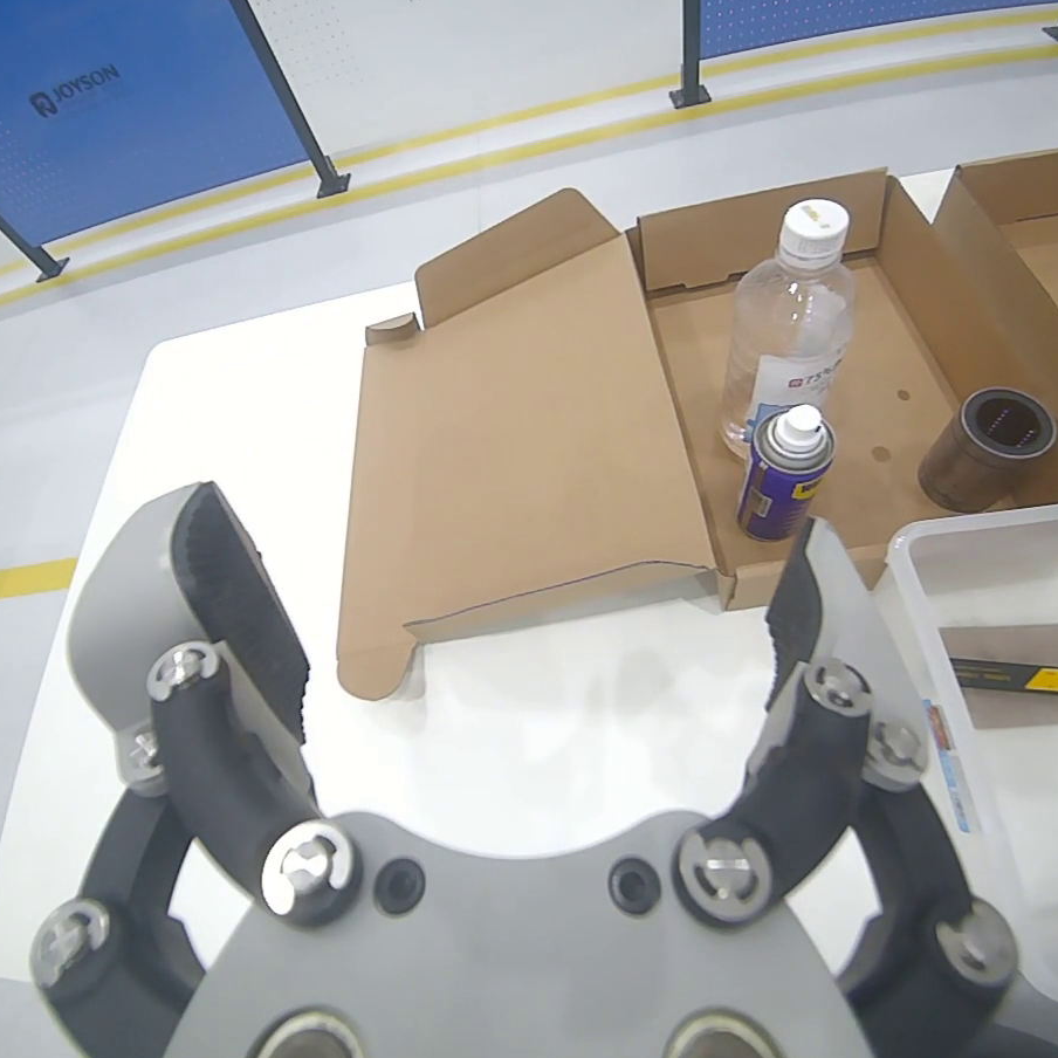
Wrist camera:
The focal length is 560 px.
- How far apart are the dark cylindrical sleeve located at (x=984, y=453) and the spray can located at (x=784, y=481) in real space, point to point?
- 12 centimeters
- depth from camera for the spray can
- 32 centimeters
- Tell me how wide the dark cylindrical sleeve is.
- 5 centimeters
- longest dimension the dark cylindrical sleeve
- 8 centimeters
